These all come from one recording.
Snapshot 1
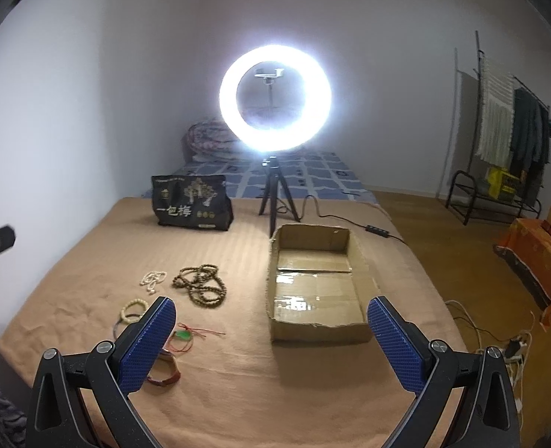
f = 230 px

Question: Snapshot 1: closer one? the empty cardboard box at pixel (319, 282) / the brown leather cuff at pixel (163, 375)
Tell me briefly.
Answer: Pretty sure it's the brown leather cuff.

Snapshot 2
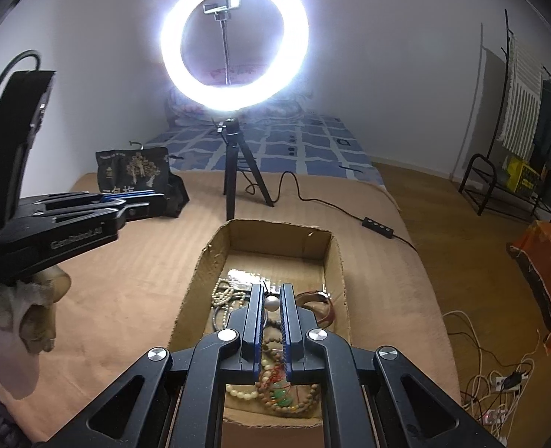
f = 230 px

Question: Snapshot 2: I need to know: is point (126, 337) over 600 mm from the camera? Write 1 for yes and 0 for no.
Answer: 0

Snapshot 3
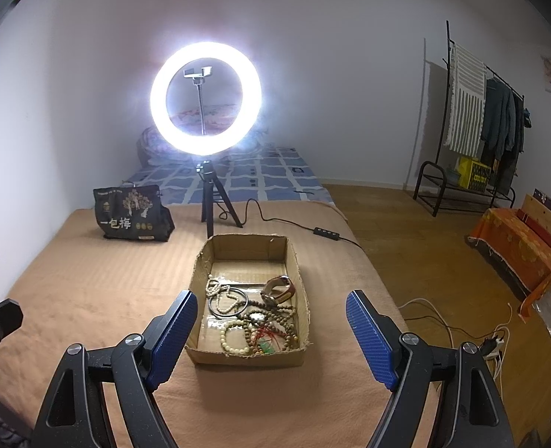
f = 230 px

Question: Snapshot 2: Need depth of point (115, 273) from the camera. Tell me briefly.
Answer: The camera is 316 mm from point (115, 273).

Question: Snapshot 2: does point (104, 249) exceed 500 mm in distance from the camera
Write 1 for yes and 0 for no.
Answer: 0

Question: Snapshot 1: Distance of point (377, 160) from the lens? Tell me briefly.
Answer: Looks like 1742 mm.

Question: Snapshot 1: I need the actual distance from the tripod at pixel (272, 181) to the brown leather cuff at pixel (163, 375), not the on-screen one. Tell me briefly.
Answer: That's roughly 485 mm.

